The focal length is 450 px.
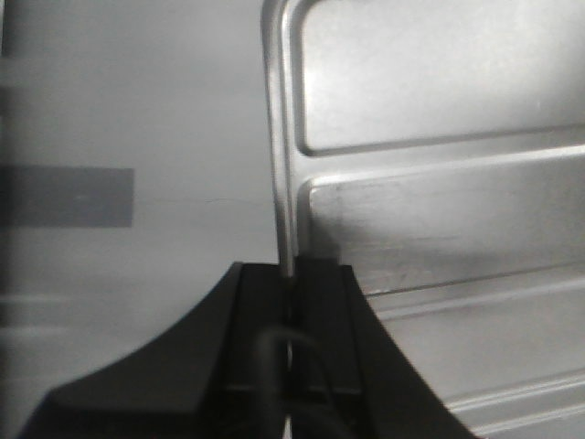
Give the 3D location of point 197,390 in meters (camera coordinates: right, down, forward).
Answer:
(-0.012, 0.027, 0.063)

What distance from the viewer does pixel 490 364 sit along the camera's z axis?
0.162m

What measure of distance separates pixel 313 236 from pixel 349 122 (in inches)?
1.46

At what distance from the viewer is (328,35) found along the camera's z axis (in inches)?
5.09

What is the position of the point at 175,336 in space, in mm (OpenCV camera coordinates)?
(-19, 24, 81)

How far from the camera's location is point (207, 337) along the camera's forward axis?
82mm

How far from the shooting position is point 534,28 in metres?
0.138

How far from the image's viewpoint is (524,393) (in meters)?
0.165

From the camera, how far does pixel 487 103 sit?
0.459ft

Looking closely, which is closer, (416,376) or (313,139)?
(416,376)

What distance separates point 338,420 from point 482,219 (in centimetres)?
10.0

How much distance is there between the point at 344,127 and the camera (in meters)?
0.135

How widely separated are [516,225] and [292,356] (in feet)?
0.330

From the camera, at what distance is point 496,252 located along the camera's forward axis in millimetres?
152

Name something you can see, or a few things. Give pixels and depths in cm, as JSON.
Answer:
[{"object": "tray", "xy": [440, 184], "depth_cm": 14.4}]

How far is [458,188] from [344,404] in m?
0.093

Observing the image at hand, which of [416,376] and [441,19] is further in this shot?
[441,19]
